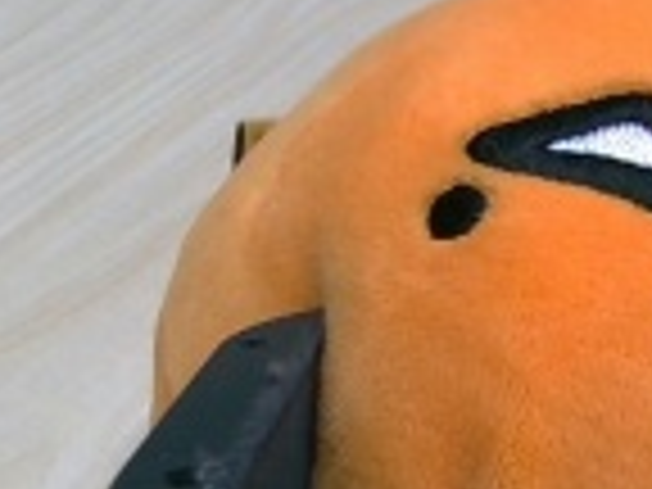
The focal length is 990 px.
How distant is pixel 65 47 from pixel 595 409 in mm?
264

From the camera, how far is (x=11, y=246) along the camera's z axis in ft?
0.798

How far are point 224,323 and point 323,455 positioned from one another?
0.023 meters

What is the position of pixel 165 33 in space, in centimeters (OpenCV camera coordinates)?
(-4.6, -6.2, 31.5)

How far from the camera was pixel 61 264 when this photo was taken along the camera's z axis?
23.8 centimetres

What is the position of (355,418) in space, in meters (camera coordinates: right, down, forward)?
(0.003, 0.015, 0.084)

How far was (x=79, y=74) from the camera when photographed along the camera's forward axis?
11.76 inches

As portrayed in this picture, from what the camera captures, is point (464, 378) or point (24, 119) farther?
point (24, 119)

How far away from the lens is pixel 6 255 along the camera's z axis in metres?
0.242

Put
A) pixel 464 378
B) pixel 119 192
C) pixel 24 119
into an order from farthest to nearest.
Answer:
pixel 24 119 > pixel 119 192 > pixel 464 378

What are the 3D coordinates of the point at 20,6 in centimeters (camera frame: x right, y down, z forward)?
(-9.1, -7.2, 33.1)

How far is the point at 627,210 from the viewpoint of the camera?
8.2 cm

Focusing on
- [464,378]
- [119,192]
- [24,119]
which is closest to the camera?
[464,378]

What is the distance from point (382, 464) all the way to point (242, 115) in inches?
8.15

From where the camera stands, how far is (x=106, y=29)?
0.319 meters

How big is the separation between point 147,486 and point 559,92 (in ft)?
0.166

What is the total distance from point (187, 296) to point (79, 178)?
15.8 centimetres

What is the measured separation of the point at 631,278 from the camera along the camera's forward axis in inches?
3.10

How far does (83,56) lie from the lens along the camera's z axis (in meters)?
0.307

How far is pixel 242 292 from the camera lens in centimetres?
10.2

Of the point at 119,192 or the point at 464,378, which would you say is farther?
the point at 119,192
